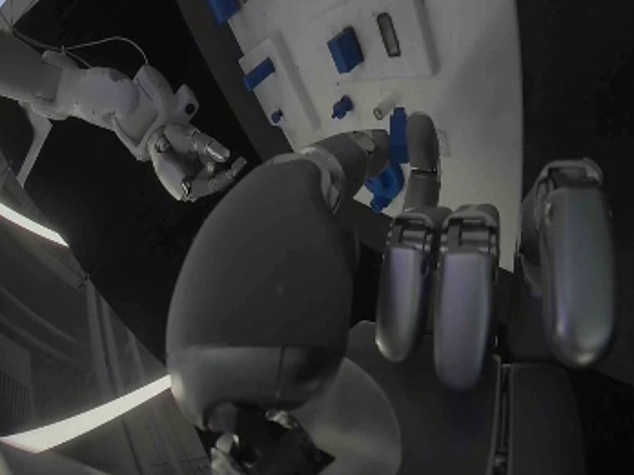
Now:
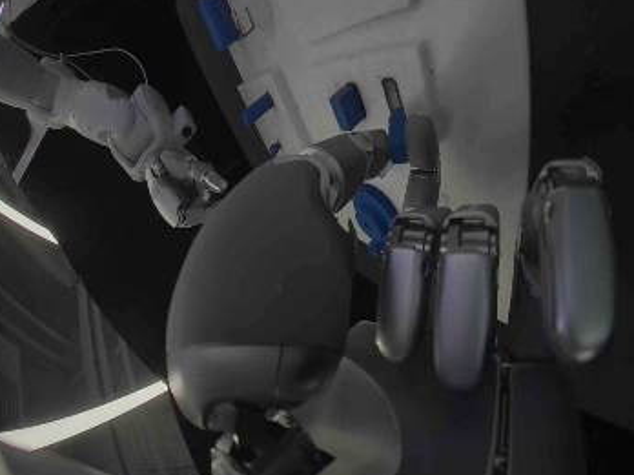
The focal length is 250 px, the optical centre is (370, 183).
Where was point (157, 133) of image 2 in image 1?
[161, 111]
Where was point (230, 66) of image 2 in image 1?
[230, 40]
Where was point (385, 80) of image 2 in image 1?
[380, 17]
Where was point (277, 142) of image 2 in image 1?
[278, 110]
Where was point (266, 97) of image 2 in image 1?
[267, 62]
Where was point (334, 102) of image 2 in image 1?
[332, 46]
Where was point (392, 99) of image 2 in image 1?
[388, 37]
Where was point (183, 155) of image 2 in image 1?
[186, 129]
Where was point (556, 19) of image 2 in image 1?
out of view
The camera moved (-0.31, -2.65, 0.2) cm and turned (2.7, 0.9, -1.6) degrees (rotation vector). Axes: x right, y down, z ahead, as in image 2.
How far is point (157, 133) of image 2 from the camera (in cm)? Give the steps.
Same point in image 1: (161, 111)
Lens distortion: too large to triangulate
Depth ≈ 32.2 cm
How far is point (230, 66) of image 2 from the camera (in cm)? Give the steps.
Same point in image 1: (230, 40)
Lens distortion: too large to triangulate
Depth ≈ 38.7 cm
